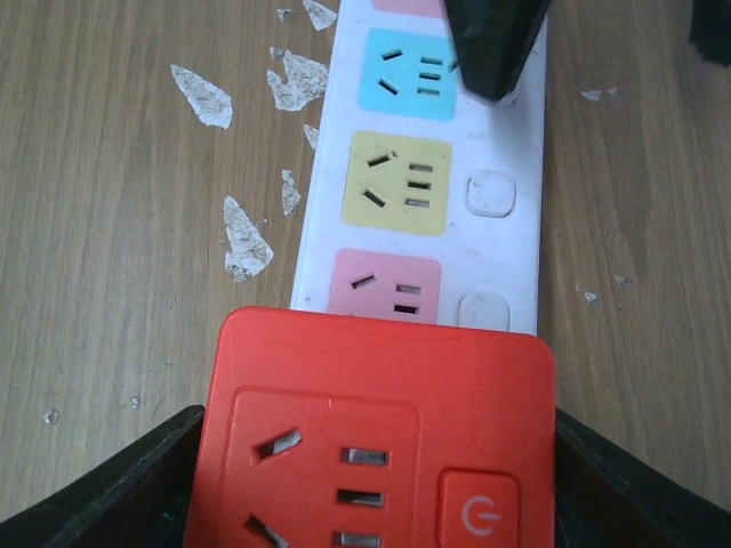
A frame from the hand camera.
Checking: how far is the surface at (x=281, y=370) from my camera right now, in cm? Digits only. 7.8
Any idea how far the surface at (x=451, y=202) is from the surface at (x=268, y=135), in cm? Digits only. 8.3
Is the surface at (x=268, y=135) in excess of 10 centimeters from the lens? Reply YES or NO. YES
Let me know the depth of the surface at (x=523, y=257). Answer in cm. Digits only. 14.5
